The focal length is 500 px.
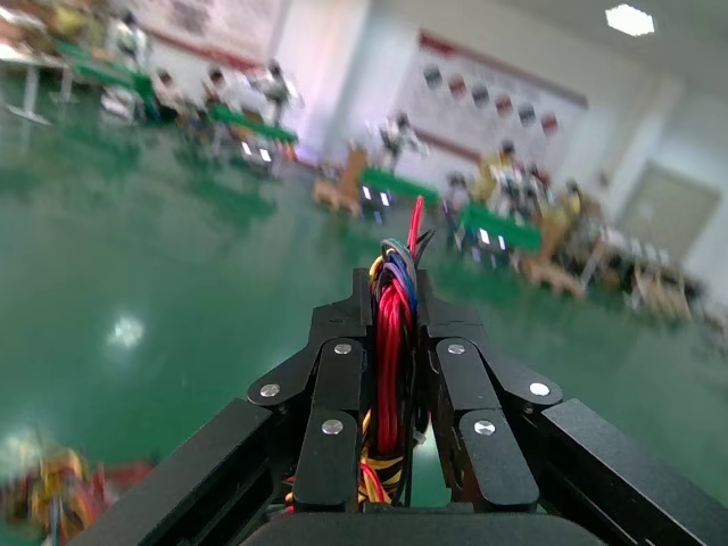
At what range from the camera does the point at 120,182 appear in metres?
4.379

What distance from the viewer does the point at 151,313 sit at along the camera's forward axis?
8.809ft

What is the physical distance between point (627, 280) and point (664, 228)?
2.436 meters

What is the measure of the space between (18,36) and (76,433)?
24.364 feet

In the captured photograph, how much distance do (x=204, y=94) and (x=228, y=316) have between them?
6173 millimetres

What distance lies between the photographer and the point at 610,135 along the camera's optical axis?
8.052 m

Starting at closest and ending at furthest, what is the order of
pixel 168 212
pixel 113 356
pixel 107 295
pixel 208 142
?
1. pixel 113 356
2. pixel 107 295
3. pixel 168 212
4. pixel 208 142

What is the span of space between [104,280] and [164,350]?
0.733 meters

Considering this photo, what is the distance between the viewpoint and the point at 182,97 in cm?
787.3

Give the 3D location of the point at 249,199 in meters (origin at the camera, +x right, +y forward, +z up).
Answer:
(-1.211, 5.253, 0.775)

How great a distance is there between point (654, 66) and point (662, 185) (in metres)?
1.813

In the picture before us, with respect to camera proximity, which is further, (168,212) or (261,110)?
(261,110)

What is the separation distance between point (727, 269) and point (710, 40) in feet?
10.277

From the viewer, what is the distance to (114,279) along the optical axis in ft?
9.454

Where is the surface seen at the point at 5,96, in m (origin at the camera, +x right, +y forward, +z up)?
(-4.186, 5.713, 2.063)

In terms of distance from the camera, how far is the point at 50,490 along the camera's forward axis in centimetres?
157.8

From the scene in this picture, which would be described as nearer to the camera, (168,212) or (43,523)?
(43,523)

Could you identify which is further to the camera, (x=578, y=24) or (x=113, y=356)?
(x=578, y=24)

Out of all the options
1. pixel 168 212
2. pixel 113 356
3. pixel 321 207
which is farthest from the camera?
pixel 321 207

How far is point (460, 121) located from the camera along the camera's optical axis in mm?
8344

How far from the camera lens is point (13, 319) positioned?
2269 mm

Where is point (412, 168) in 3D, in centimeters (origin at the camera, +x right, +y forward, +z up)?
(82.2, 850.4, 177.2)

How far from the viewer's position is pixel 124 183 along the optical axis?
4.427 meters
